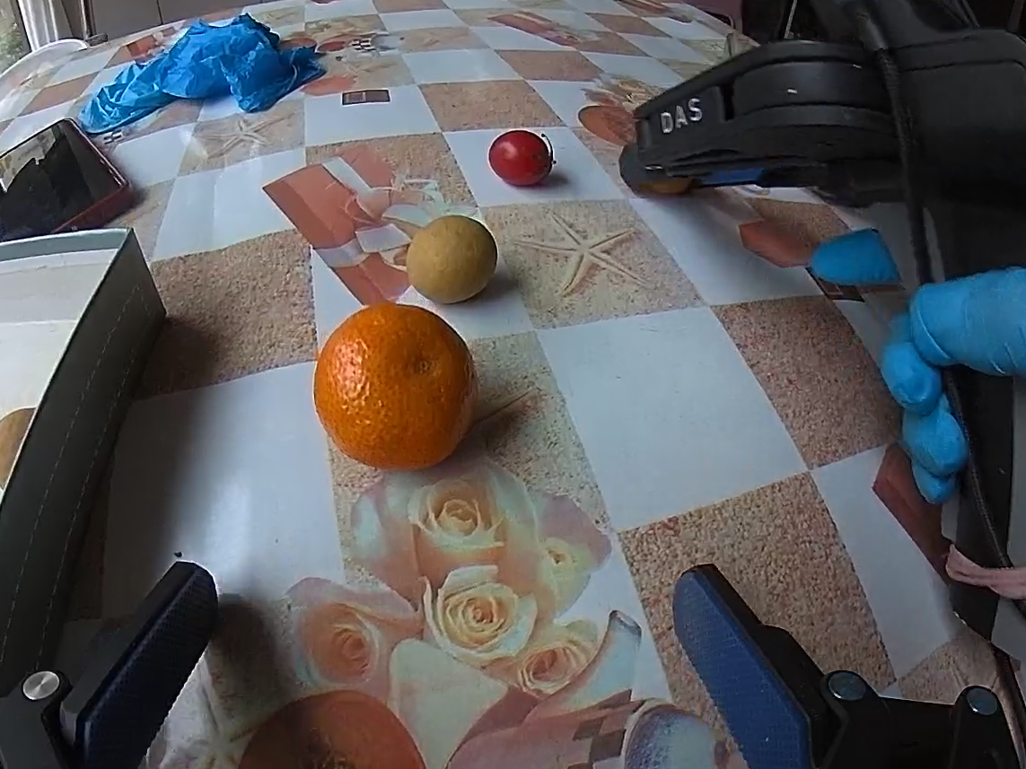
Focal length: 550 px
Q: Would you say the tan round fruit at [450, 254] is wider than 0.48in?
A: yes
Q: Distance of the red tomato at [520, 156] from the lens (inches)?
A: about 7.8in
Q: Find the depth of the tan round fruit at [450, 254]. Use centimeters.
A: about 15.3cm
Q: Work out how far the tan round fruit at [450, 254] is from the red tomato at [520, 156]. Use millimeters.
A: about 75mm
